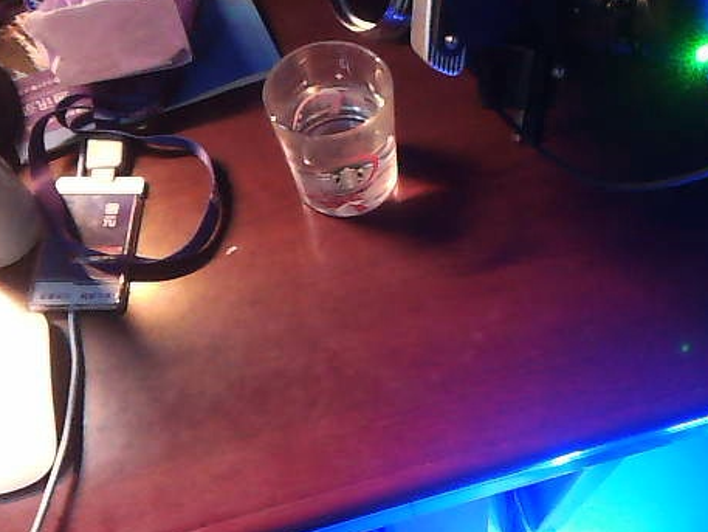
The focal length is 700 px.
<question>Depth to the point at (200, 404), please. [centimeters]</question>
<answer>Roughly 44.5 cm from the viewpoint.</answer>
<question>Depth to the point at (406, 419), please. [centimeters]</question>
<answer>42.4 cm.</answer>
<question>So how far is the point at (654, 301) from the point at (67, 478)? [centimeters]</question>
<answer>I get 37.5 cm.</answer>
